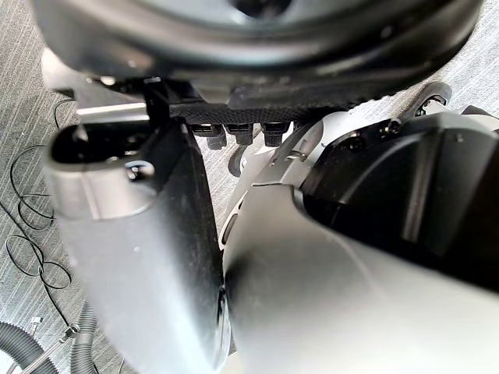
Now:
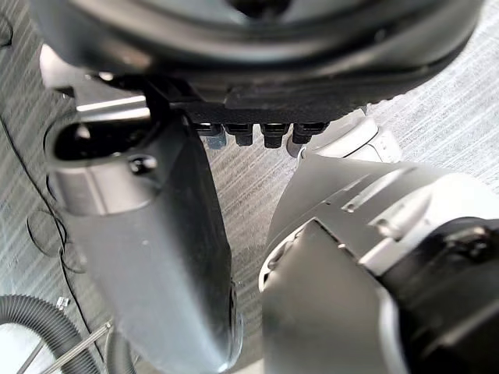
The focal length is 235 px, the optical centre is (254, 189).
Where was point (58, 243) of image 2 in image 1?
[36, 264]
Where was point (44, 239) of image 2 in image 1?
[23, 261]
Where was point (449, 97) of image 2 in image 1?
[366, 110]
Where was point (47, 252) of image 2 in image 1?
[28, 272]
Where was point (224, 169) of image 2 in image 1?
hidden
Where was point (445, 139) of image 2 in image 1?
hidden
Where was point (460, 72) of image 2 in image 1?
hidden
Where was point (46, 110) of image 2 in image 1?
[9, 144]
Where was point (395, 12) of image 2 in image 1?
on the gripper
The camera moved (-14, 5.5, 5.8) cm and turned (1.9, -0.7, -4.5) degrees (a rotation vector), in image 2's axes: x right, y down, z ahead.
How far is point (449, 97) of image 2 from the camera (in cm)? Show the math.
Match in image 1: (366, 110)
Lens distortion: small
Corrected for the turn = (366, 110) rotated by (-1.9, 0.7, 4.5) degrees = (374, 127)
Parallax in x = 374 − 449 = -75 px
Pixels from centre = 374 − 254 = 120 px
Depth = (focal length × move right − pixels from centre × move ahead) / parallax = (235 × (-14) − 120 × 5.8) / (-75) = (-3290 − 696) / (-75) = -3986 / (-75) = 53.1 cm
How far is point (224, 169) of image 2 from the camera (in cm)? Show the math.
Match in image 1: hidden, so can't triangulate
Estimated depth ≈ 65.9 cm
